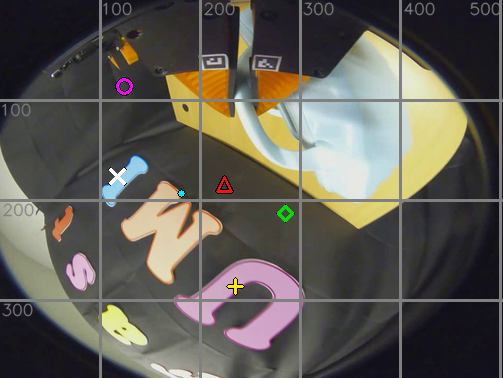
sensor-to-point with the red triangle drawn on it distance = 62.4 cm
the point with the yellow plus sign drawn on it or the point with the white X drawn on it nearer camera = the point with the yellow plus sign drawn on it
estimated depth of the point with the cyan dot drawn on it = 57.5 cm
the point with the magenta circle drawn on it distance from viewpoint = 55.7 cm
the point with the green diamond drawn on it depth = 57.5 cm
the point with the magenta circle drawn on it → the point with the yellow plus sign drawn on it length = 117.6 cm
